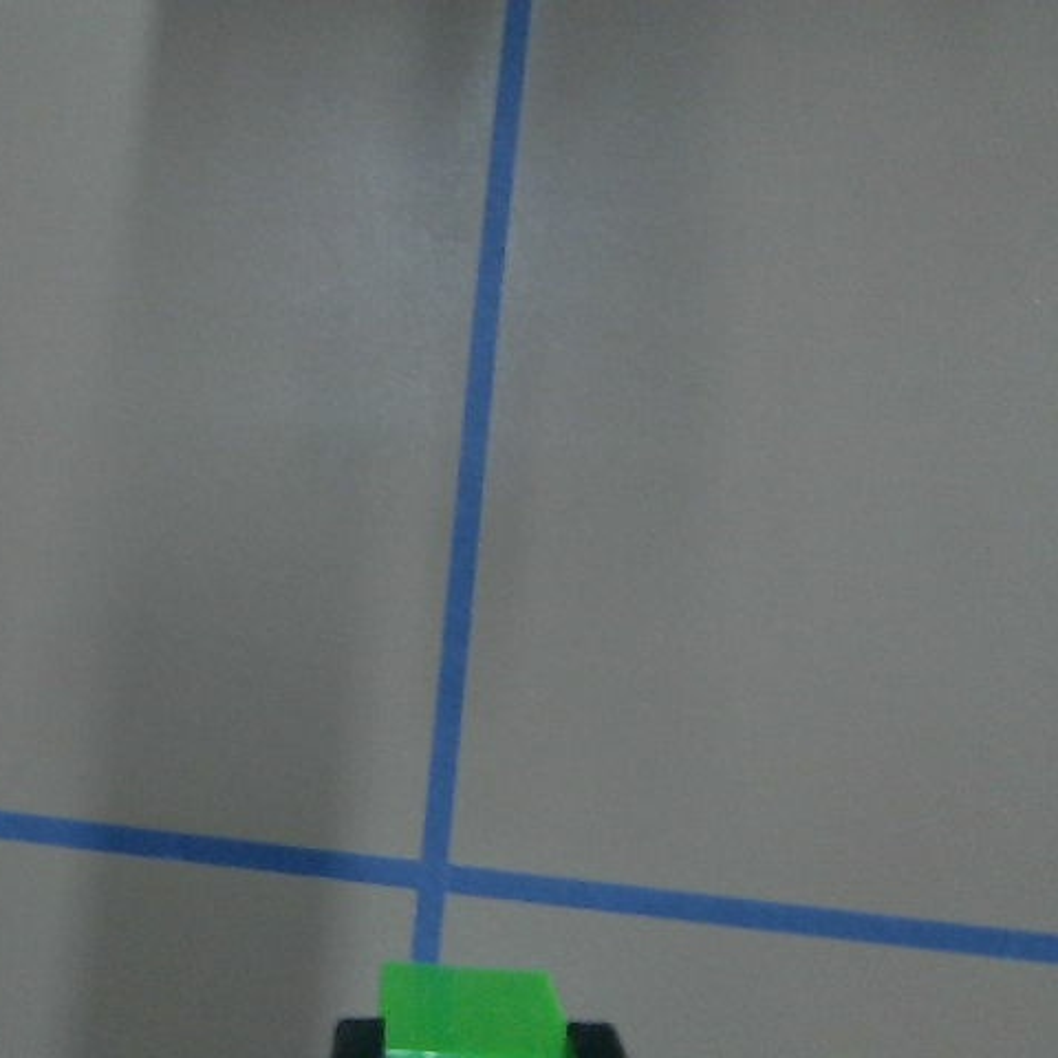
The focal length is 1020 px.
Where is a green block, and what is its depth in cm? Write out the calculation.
Location: (450, 1012)
Opposite edges: (382, 1010), (560, 1010)
Apparent span = 560 - 382 = 178 px
Real span ≈ 2.8 cm
Distance = focal length × real span / apparent span = 1020 × 2.8 / 178 = 16.0 cm
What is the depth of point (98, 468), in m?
0.389
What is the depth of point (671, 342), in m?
0.389
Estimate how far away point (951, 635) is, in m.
0.372
